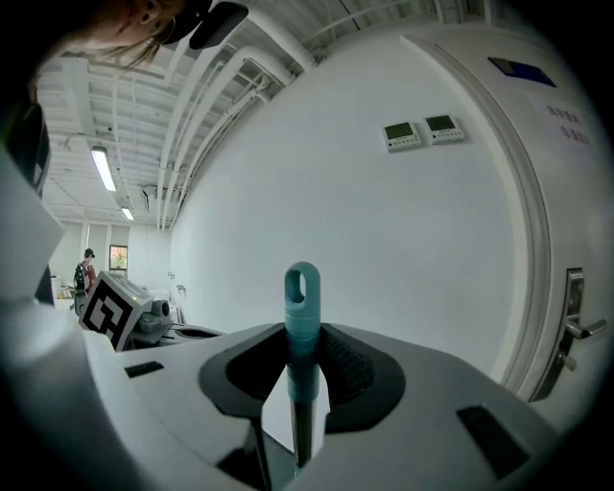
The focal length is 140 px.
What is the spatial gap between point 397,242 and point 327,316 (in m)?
0.264

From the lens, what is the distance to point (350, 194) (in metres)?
0.361

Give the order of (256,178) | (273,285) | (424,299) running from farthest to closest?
(256,178), (273,285), (424,299)

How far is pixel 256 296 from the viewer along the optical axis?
579 mm

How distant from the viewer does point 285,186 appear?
0.514 meters

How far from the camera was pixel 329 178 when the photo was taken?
1.323 ft

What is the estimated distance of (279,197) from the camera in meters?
0.528

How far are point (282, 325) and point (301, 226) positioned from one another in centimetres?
37.9

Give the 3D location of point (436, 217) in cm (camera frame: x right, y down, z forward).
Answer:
(27.8, -6.8, 24.0)

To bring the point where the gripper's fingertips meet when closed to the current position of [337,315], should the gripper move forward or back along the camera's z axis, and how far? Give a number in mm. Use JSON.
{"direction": "forward", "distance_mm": 256}

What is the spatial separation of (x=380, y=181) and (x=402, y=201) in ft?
0.247

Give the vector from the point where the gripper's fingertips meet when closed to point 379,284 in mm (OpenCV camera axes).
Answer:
(180, 27, 200)

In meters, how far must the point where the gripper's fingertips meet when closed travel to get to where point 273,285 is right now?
0.430

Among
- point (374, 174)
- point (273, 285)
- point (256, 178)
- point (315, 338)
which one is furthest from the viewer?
point (256, 178)

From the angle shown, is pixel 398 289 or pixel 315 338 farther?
pixel 398 289

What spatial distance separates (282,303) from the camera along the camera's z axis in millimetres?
485

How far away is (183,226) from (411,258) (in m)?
2.636

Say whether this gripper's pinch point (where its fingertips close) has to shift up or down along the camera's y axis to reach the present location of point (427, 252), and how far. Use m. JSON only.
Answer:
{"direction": "up", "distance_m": 0.047}

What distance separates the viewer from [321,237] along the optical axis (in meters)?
0.409

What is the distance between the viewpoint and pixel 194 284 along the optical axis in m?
1.266

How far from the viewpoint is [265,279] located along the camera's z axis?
54.9 cm

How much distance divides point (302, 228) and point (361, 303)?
274mm

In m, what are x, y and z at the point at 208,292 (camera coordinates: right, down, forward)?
(-0.730, 0.324, 0.969)

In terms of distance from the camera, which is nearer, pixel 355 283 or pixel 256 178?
pixel 355 283

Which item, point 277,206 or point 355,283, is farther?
point 277,206

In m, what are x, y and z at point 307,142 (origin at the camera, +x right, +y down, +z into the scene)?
(0.012, -0.397, 0.464)

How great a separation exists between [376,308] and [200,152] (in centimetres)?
179.9
